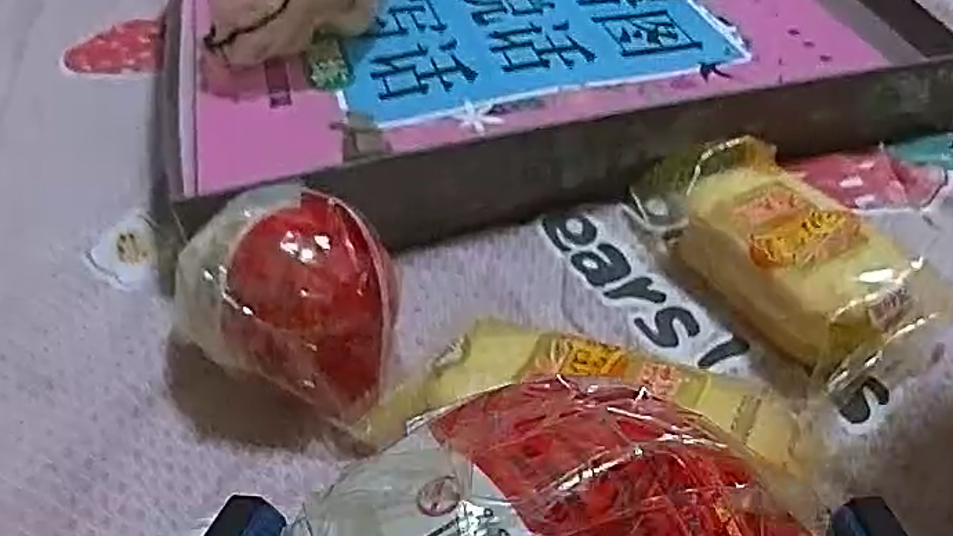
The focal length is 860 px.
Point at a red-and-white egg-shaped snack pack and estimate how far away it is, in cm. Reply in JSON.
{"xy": [289, 290], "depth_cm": 18.9}
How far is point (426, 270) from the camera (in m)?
0.257
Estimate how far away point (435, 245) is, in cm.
26.5
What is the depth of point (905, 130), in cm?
31.6
